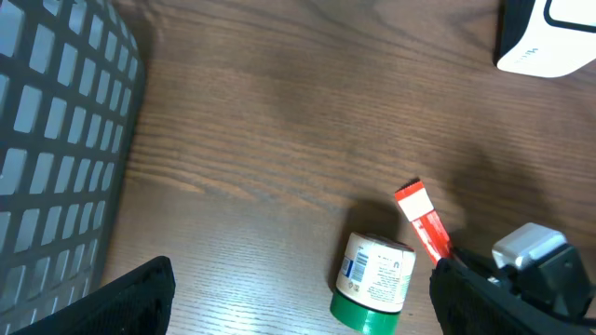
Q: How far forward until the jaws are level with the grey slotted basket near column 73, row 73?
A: Along where the gripper points, the separation between its tips and the grey slotted basket near column 73, row 73 is 5.5 inches.
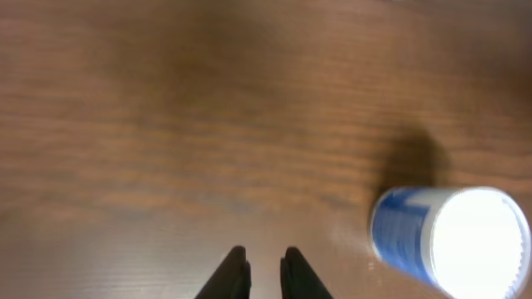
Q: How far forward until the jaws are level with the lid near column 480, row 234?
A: Along where the gripper points, the separation between its tips and the lid near column 480, row 234 is 3.5 inches.
